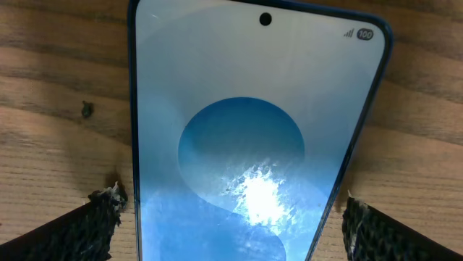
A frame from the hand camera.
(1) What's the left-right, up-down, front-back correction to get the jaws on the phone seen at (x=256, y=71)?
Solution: 8 mm to the right; 56 mm up; 4 mm forward.
